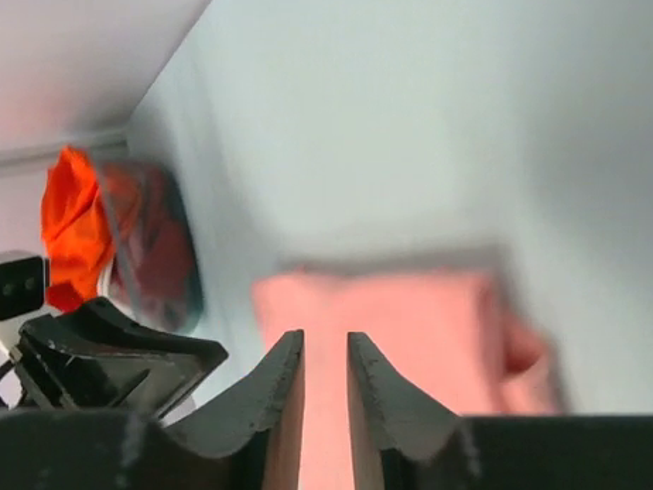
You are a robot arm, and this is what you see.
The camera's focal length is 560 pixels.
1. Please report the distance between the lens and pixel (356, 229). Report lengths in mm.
290 mm
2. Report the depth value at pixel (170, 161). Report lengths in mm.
586 mm
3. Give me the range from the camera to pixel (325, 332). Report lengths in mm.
310 mm
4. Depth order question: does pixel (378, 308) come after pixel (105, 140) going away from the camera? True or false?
false
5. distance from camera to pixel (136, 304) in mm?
530 mm
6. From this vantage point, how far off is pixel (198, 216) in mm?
542 mm
